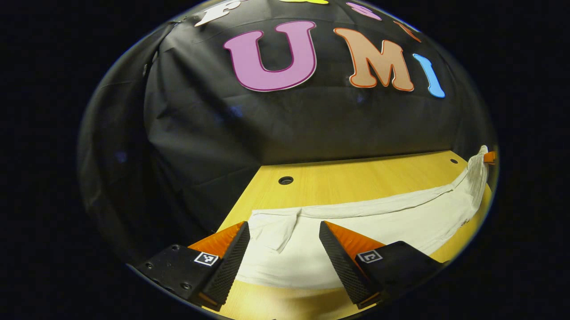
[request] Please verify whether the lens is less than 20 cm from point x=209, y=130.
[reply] No.
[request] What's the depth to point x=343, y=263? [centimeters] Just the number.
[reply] 6.8
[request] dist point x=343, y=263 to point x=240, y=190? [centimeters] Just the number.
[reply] 62.1
